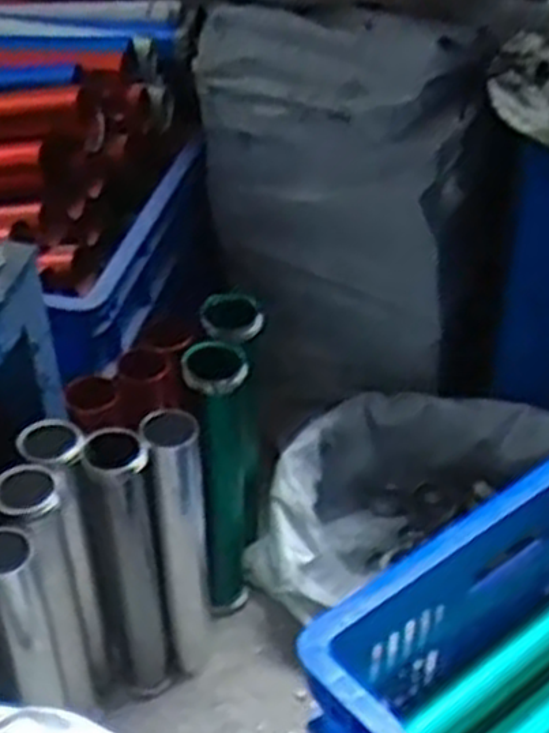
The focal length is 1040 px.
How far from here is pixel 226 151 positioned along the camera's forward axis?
1229mm

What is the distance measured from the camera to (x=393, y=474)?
4.196 ft

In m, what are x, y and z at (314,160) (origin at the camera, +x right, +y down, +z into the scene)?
(0.041, -0.223, 1.169)

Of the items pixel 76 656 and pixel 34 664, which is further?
pixel 76 656

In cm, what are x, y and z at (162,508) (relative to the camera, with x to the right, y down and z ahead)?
(-10.6, 13.5, 96.6)

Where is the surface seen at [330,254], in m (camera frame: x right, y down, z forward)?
(0.062, -0.125, 1.205)

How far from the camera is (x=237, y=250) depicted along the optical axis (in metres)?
1.23

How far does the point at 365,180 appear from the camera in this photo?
1.17 meters

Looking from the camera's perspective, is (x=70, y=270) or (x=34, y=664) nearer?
(x=34, y=664)

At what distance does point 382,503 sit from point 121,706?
391 millimetres

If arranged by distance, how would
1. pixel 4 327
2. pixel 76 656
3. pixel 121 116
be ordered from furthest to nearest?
pixel 121 116 → pixel 76 656 → pixel 4 327

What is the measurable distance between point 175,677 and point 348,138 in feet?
2.02

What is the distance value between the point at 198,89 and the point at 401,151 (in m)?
0.25

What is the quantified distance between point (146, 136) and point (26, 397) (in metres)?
0.38

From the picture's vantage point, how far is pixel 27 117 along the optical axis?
3.432 ft

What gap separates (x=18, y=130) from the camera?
1053 mm

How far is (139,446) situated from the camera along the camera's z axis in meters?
0.92

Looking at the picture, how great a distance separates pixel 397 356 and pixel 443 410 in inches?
3.46

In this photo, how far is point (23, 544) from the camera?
2.754ft

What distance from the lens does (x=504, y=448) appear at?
1.19 metres

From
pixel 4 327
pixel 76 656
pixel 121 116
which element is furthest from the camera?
pixel 121 116

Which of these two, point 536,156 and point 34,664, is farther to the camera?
point 536,156

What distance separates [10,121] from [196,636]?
0.57 metres
